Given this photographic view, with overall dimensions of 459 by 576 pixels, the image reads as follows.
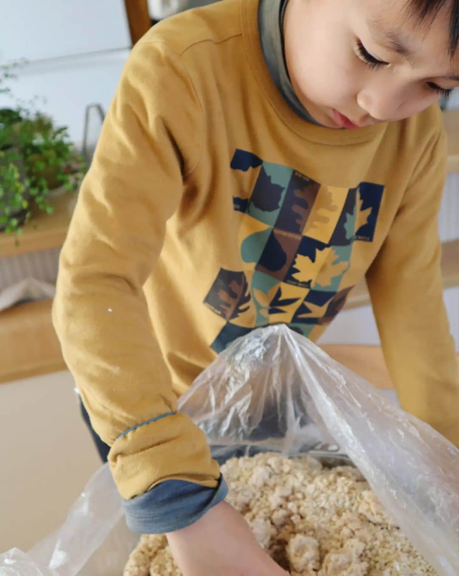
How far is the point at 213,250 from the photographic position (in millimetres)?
467

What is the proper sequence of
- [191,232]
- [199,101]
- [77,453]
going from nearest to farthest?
[199,101] → [191,232] → [77,453]

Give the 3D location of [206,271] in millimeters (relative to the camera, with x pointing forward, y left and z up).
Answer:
(488, 21, 15)

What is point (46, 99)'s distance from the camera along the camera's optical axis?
0.91 meters

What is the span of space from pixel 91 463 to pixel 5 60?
0.69 m

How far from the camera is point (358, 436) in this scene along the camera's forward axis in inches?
17.8

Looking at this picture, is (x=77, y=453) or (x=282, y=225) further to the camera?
(x=77, y=453)

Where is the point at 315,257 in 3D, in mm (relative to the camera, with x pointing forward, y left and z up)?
(523, -84, 30)

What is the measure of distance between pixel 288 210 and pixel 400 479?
0.25 metres

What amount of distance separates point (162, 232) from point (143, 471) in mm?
162

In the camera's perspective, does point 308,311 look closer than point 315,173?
No

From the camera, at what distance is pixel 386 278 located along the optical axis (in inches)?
22.2

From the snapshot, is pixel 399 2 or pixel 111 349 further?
pixel 111 349

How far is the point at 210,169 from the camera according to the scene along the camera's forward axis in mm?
430

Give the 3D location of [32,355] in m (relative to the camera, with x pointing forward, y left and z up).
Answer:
(0.88, 0.32, -0.11)

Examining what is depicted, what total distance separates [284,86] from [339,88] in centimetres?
7

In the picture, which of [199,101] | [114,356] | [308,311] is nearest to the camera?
[114,356]

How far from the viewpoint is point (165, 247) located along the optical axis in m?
0.51

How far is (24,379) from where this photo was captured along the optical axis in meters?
0.88

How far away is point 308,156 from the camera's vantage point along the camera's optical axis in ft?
1.51

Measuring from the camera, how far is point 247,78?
0.42m

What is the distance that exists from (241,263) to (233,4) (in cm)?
22

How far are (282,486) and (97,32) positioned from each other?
73 cm
